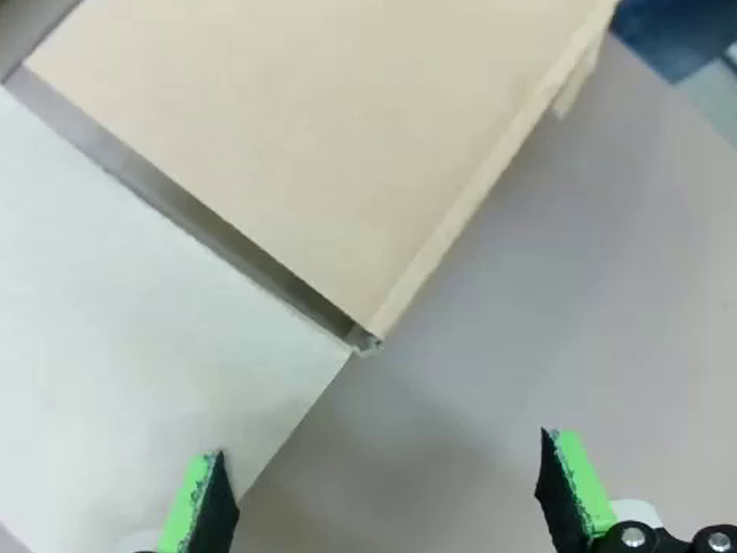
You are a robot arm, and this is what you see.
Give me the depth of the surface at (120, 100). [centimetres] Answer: 13.0
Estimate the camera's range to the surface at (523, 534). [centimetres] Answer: 24.1
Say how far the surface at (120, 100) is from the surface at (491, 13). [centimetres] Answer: 10.7
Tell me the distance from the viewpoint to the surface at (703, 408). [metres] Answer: 0.264
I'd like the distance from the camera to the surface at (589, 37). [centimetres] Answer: 16.7
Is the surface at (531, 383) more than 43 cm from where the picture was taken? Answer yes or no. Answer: No
